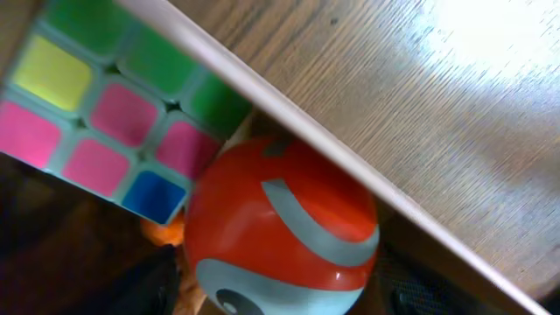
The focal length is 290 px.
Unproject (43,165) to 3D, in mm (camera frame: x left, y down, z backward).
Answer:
(69, 2, -81)

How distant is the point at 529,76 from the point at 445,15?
69mm

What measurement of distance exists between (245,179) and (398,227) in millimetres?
136

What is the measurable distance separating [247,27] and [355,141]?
8.3 cm

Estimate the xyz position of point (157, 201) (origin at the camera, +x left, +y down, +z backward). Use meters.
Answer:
(0.039, 0.014, -0.091)

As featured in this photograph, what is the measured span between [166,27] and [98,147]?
40 millimetres

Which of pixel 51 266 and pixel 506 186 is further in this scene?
pixel 506 186

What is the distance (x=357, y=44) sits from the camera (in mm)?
140

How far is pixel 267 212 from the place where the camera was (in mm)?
71

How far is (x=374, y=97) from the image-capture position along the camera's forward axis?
15.3cm

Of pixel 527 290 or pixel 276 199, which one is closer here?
pixel 276 199

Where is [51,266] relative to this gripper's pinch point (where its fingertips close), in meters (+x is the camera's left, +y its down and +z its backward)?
(0.078, 0.003, -0.001)

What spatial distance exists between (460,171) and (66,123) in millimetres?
204

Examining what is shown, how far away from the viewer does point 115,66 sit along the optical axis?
75mm

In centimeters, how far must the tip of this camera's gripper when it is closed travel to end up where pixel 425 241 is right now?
9.8

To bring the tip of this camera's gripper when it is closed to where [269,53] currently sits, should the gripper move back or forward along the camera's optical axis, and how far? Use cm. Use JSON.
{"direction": "forward", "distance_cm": 4.0}

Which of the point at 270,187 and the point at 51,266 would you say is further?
the point at 51,266

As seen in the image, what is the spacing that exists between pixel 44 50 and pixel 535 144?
0.251 meters

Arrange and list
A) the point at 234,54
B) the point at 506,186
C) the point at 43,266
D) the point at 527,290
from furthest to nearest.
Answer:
the point at 527,290 → the point at 506,186 → the point at 234,54 → the point at 43,266

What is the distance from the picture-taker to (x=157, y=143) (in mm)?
84

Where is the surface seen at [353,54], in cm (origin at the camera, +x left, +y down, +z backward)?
(-3.6, -5.2, -14.2)

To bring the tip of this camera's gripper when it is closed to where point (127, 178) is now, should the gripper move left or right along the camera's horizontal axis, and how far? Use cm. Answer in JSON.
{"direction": "left", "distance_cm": 4.6}

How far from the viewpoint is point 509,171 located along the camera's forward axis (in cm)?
18.7

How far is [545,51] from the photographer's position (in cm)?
15.8

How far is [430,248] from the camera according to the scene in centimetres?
14.8

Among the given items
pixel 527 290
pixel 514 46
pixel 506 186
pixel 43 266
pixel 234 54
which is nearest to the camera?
pixel 43 266

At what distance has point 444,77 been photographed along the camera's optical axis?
15.5cm
